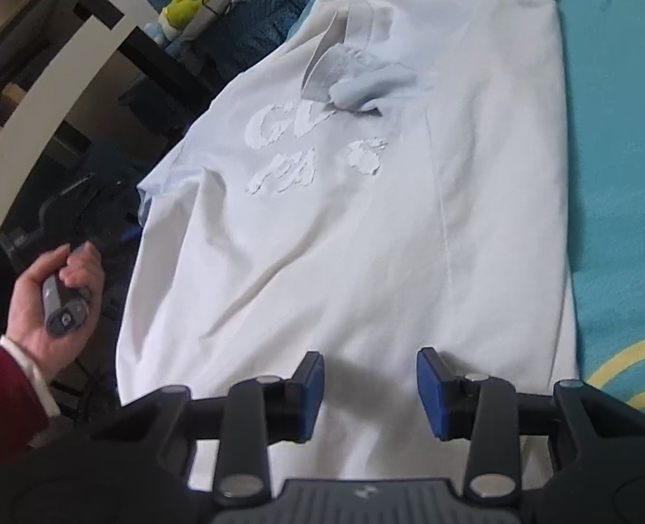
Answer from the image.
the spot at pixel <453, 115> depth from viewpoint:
205 mm
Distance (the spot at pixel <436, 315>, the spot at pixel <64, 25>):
916 mm
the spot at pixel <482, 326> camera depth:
157 mm
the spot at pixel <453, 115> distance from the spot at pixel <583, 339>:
128 mm
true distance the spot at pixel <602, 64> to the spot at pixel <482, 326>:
183 mm
